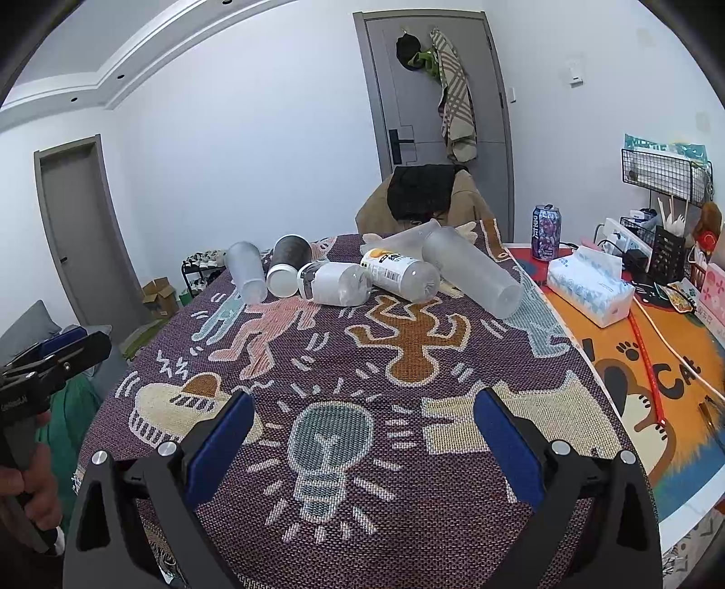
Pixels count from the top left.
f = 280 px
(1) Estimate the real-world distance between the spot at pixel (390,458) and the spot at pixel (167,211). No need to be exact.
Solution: 101 inches
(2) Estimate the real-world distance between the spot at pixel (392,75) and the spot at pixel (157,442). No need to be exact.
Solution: 77 inches
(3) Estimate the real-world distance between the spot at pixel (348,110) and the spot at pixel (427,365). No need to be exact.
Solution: 69 inches
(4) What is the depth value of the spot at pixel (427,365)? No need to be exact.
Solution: 12 inches
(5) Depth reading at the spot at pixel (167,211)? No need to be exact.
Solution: 73 inches
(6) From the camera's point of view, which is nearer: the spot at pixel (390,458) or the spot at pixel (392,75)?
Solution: the spot at pixel (390,458)
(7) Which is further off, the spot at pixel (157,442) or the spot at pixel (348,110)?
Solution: the spot at pixel (348,110)
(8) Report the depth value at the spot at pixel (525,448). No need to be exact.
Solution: 3 inches
